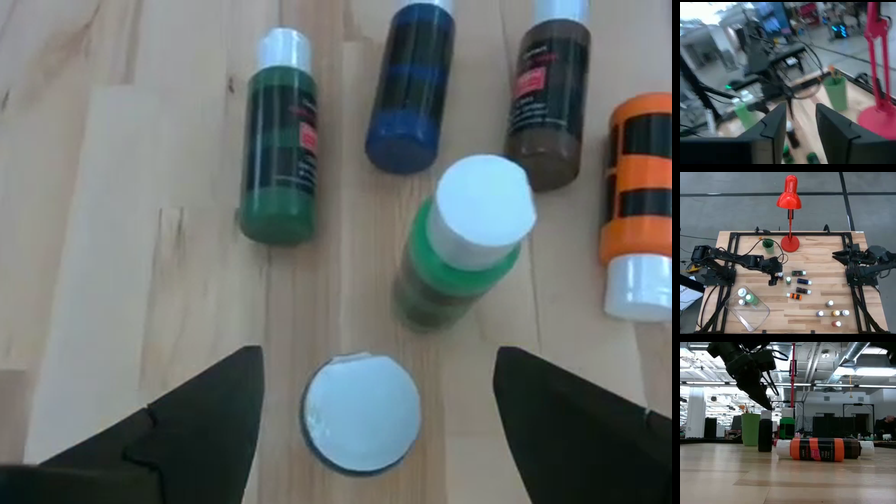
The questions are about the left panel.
Could you tell me how far to the left or right the upright dark bottle near (359, 416) is from the fingers? (in centimeters)
Estimate: 0.7cm to the left.
Relative to the claw's center line in the wrist camera, how far up or down is the upright dark bottle near (359, 416)? (in centimeters)
I'd say 1.3cm down.
